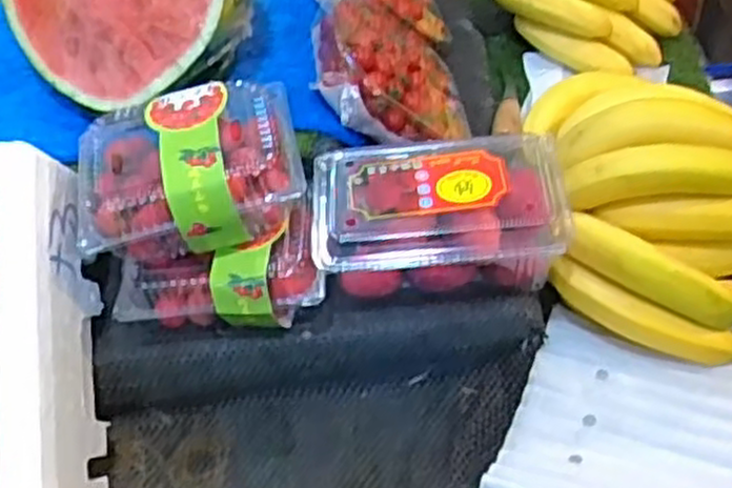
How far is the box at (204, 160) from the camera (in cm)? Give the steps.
Opposite edges: (78, 173), (304, 173)
Physical size ≈ 15.7 cm
Size in the image = 304 − 78 = 226 px
Focal length ≈ 830 px
Distance from the camera = focal length × physical size ÷ size in the image = 830 × 15.7 ÷ 226 = 57.7 cm
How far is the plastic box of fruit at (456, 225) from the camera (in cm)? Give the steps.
Opposite edges: (311, 223), (569, 210)
Physical size ≈ 18.9 cm
Size in the image = √((569 − 311)² + (223 − 210)²) = 258 px
Distance from the camera = focal length × physical size ÷ size in the image = 830 × 18.9 ÷ 258 = 60.8 cm
